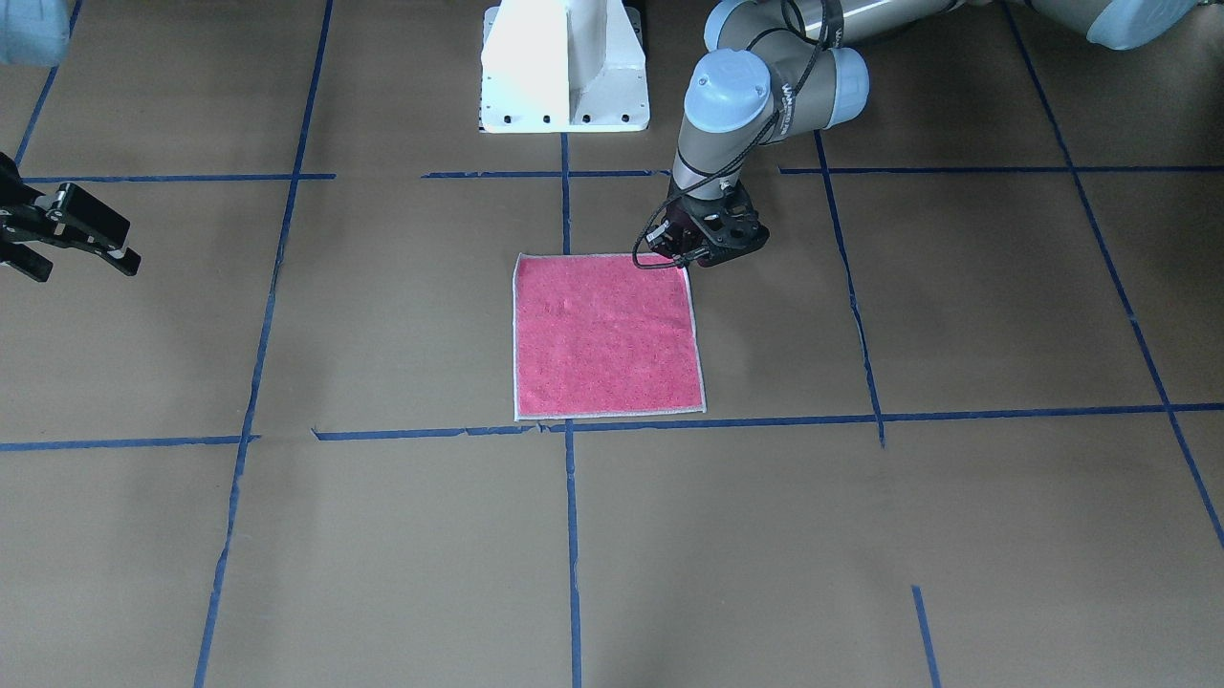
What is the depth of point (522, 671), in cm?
72.3
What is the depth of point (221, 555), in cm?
75.5
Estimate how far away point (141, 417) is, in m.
0.816
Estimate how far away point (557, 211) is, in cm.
96.5
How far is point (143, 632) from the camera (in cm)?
72.2
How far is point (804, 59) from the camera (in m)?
0.662
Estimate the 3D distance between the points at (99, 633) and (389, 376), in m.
0.408
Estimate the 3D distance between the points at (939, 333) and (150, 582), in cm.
102.8
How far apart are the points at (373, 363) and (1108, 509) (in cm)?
94.3
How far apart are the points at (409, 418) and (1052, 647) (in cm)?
80.3
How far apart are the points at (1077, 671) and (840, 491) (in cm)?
31.6
